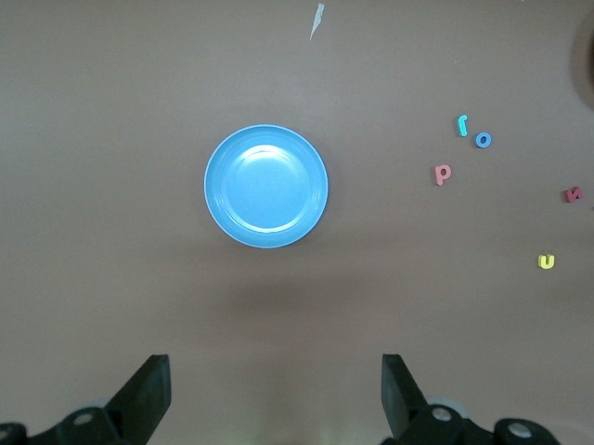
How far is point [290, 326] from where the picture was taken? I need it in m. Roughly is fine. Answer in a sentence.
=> Measured from the camera, point [290, 326] is 0.65 metres away.
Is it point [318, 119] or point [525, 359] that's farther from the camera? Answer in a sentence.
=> In terms of distance to the camera, between point [318, 119] and point [525, 359] the larger belongs to point [525, 359].
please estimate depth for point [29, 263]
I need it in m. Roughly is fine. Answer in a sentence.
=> Seen from the camera, point [29, 263] lies at a depth of 0.62 metres.
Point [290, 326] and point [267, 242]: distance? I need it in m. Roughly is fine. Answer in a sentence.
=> The estimated distance from point [267, 242] to point [290, 326] is 0.16 metres.
